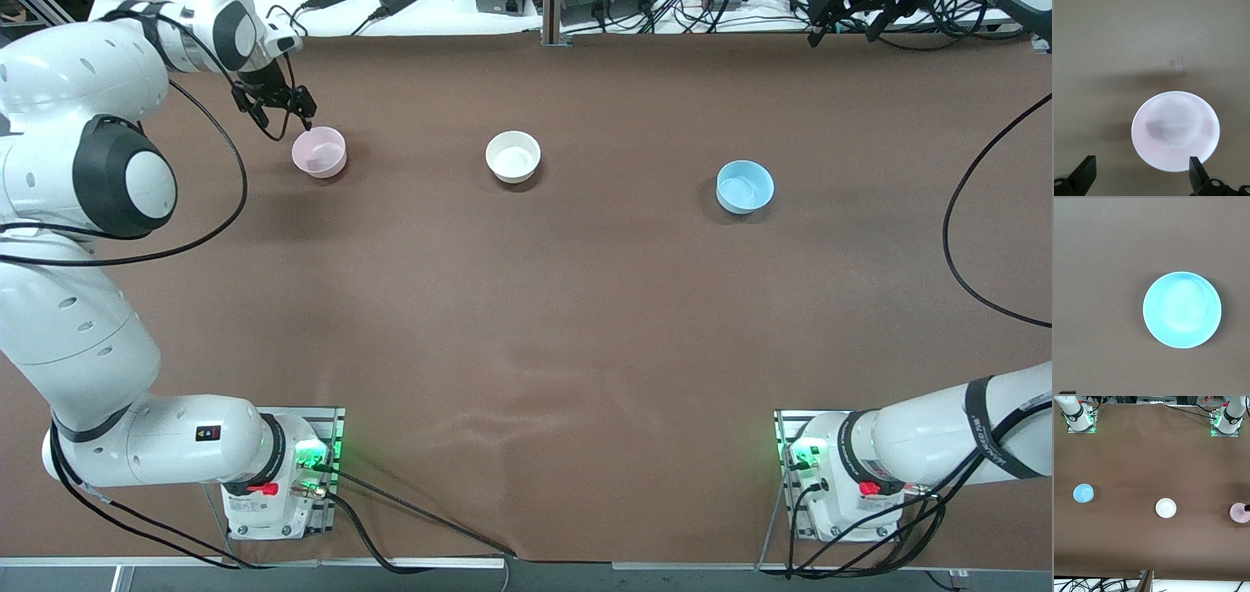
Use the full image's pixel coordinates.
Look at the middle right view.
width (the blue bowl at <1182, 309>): 12.6 centimeters.
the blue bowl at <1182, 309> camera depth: 54.1 centimeters.
